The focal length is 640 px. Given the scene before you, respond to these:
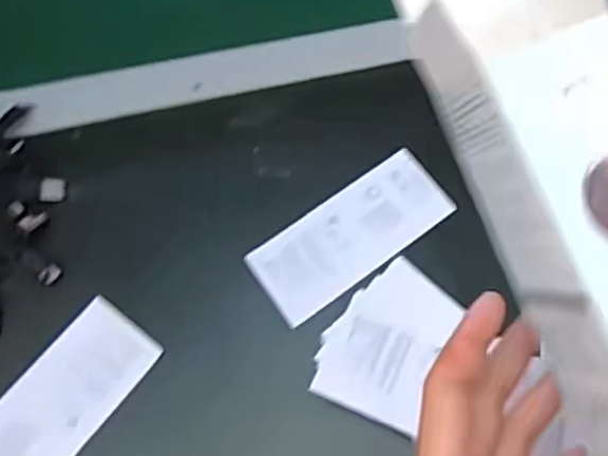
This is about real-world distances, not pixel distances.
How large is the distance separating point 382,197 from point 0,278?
227mm

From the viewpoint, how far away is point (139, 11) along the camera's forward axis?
3.534 feet

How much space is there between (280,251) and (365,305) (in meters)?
0.072

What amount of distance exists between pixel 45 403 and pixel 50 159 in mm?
149

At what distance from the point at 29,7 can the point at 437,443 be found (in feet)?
2.920

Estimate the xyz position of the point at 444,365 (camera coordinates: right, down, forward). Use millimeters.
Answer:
(54, 51, 237)

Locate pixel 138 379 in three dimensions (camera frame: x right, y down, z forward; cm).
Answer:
(-8.6, 8.2, 39.1)

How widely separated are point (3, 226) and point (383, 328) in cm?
23.8

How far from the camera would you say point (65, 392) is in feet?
1.295

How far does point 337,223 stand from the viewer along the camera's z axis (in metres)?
0.404

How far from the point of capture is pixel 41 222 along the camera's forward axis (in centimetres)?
43.5

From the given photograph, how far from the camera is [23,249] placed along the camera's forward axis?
42.7 centimetres

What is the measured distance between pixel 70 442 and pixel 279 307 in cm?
12.6

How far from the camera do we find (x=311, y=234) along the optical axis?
404 millimetres

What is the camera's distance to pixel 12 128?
0.460 meters

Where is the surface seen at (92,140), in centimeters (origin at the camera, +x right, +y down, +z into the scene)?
(-13.3, -5.9, 45.3)

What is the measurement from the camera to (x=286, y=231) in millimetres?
408

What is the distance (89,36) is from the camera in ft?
3.361
